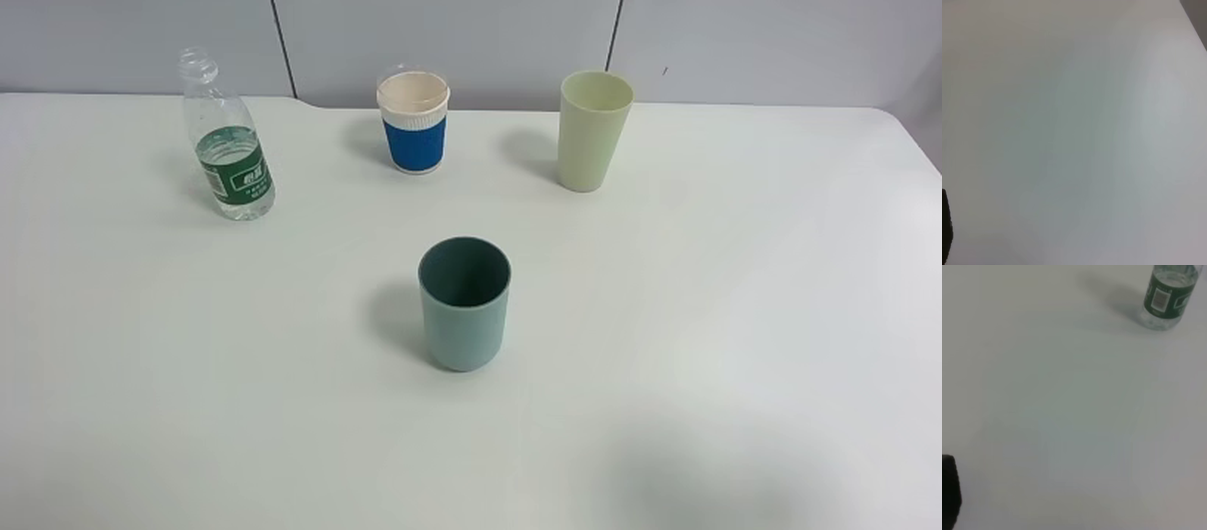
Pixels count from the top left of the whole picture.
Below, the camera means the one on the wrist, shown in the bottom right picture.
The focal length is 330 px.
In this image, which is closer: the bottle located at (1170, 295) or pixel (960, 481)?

Pixel (960, 481).

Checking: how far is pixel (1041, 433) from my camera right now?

About 37.0 cm from the camera.

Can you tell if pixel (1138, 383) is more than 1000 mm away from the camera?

nope

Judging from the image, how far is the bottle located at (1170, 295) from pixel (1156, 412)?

Approximately 14.8 cm.

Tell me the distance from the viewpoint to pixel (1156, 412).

39.8 cm, roughly.

